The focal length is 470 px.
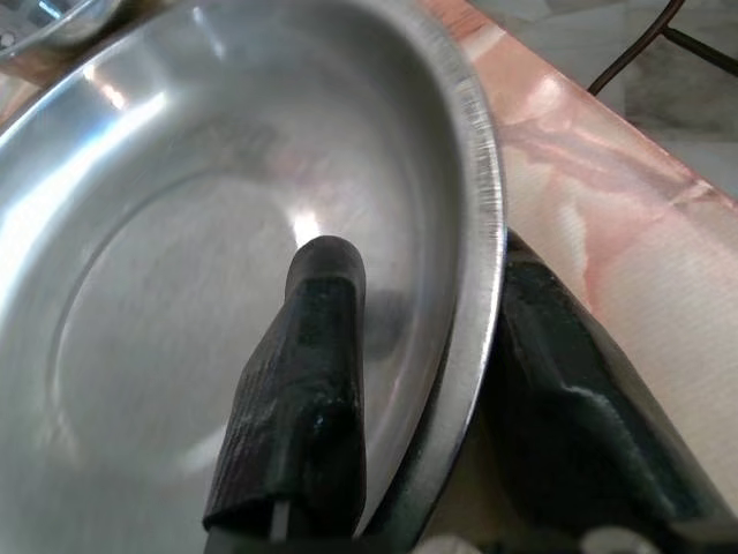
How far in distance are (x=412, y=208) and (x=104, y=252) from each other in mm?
115

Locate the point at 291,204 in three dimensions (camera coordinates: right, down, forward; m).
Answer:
(-0.020, -0.019, 0.128)

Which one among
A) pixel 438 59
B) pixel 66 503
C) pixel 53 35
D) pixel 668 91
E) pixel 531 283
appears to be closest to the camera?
pixel 531 283

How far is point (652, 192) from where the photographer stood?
98 mm

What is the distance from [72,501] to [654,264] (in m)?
0.14

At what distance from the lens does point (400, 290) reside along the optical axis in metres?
0.10

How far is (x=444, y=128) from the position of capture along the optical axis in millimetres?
88

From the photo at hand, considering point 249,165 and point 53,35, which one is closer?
point 249,165

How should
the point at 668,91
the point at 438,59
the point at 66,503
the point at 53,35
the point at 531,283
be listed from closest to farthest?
1. the point at 531,283
2. the point at 438,59
3. the point at 66,503
4. the point at 53,35
5. the point at 668,91

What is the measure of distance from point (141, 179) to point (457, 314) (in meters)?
0.14

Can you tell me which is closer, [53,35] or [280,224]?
[280,224]

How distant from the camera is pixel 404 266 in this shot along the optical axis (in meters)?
0.10

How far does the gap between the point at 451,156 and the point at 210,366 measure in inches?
3.07

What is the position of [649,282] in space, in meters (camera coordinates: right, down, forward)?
(0.056, 0.002, 0.090)

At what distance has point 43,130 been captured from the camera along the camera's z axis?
168 millimetres

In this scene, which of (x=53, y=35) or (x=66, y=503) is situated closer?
(x=66, y=503)

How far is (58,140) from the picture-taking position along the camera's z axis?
0.17m

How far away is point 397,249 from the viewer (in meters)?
0.11

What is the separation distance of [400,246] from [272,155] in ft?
0.18

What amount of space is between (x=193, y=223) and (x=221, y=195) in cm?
1.2

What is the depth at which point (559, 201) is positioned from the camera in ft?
0.35

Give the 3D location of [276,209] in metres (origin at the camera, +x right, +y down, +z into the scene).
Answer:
(-0.025, -0.018, 0.130)

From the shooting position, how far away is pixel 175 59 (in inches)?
6.23
